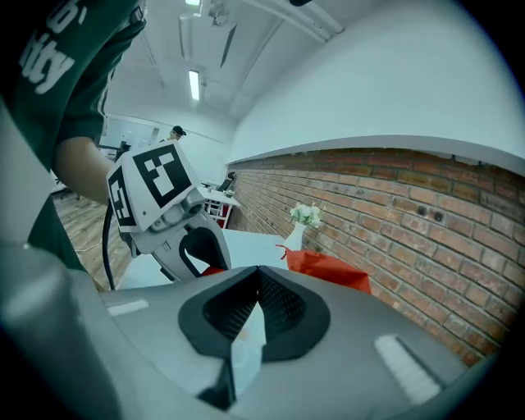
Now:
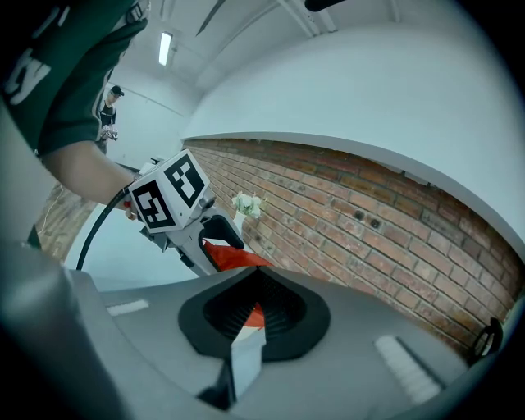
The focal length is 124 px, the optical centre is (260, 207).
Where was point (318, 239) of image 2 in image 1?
[384, 242]
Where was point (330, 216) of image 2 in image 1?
[393, 216]
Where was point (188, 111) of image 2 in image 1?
[228, 138]
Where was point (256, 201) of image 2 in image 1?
[315, 210]
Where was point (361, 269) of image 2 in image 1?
[429, 268]
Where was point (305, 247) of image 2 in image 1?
[371, 253]
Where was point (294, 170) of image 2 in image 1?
[348, 175]
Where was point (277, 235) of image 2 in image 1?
[340, 244]
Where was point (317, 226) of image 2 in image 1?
[382, 229]
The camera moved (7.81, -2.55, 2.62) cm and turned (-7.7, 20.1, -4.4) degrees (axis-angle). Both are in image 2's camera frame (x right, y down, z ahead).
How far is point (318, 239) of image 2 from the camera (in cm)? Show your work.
Same point in image 1: (384, 242)
Lens distortion: too large to triangulate
Depth by eye ~ 51.1 cm
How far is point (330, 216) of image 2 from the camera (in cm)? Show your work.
Same point in image 1: (393, 216)
Lens distortion: too large to triangulate
Depth by eye ~ 49.8 cm
